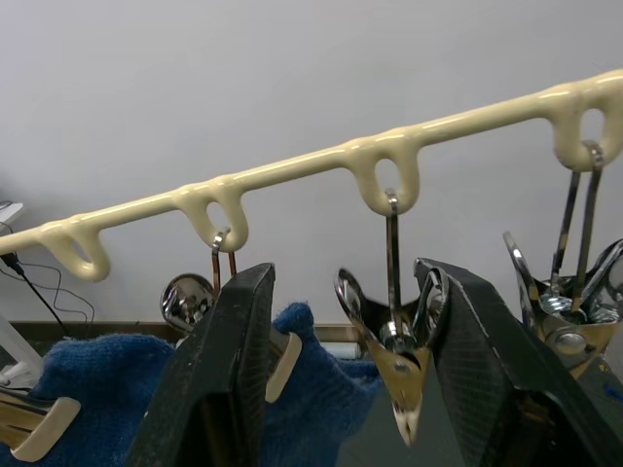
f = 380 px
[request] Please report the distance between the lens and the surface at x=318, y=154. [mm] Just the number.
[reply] 108
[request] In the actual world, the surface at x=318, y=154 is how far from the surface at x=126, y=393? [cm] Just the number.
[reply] 10.2
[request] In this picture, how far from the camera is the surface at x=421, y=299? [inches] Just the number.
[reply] 3.8
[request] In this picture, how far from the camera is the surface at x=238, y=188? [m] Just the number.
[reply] 0.111
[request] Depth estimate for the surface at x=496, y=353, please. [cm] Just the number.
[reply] 6.4
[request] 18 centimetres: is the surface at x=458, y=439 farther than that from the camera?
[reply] No
